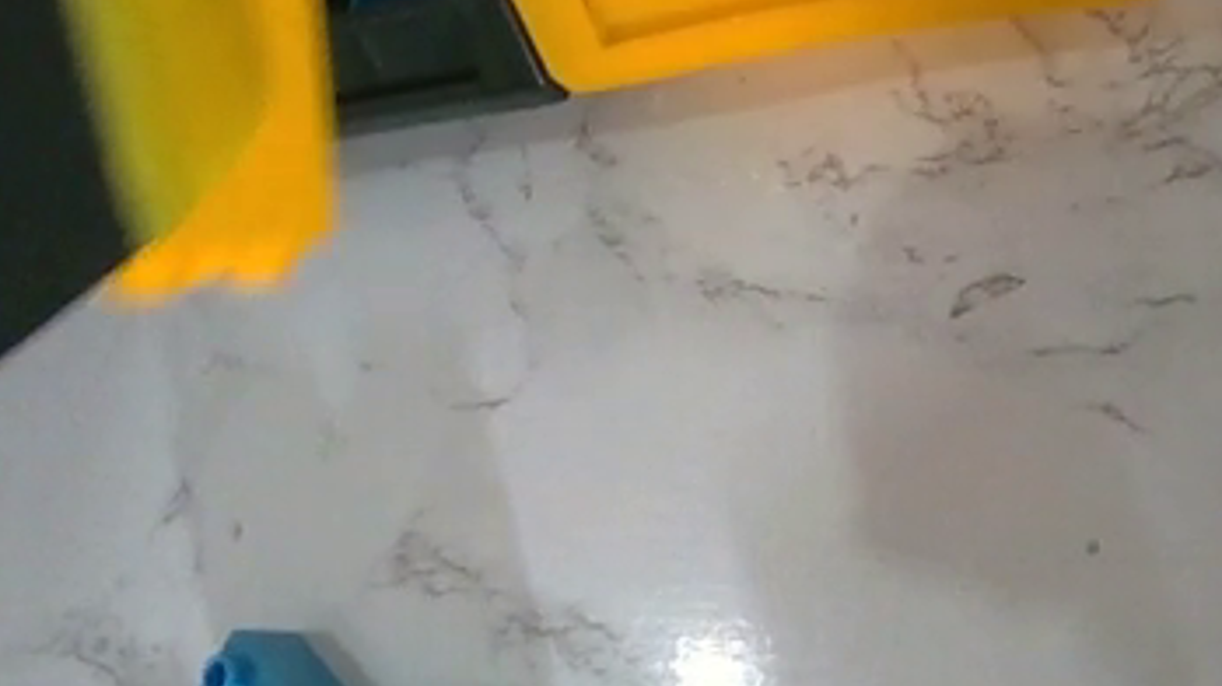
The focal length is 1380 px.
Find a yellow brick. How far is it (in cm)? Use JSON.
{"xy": [197, 106], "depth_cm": 15.6}
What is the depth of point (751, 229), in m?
0.285
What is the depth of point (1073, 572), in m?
0.234
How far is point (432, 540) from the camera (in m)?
0.312
